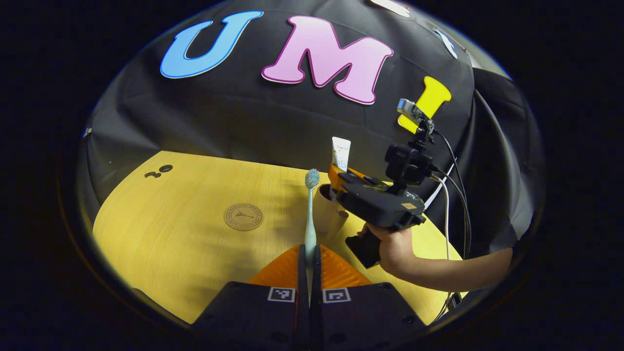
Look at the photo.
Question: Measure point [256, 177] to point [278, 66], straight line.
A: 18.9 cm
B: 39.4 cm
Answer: B: 39.4 cm

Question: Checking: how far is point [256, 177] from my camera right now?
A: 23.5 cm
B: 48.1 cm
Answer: B: 48.1 cm

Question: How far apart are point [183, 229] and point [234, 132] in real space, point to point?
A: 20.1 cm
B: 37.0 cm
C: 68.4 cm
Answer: B: 37.0 cm

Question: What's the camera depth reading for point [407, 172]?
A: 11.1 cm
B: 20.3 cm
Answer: B: 20.3 cm

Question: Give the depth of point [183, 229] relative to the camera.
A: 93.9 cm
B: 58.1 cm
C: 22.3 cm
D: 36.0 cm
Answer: C: 22.3 cm

